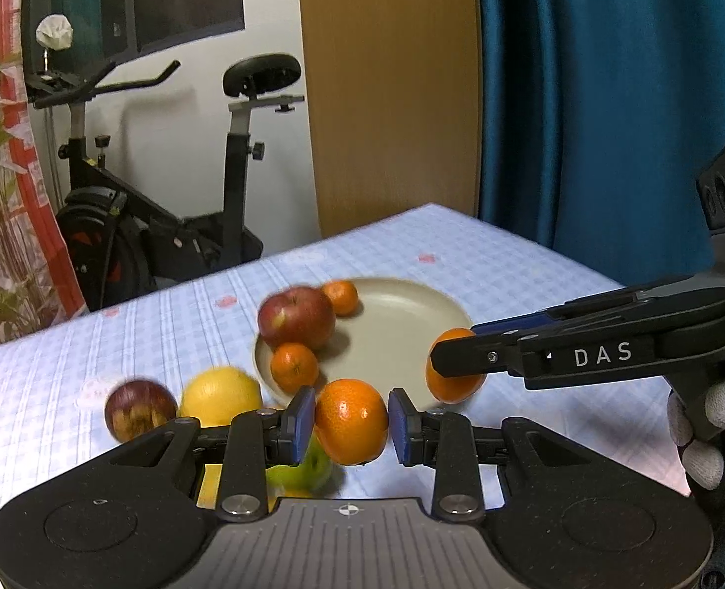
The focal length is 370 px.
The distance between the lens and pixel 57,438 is 236 mm.
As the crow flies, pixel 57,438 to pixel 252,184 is 1124 mm.
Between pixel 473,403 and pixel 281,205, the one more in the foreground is pixel 473,403.
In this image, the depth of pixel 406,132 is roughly 617 mm.
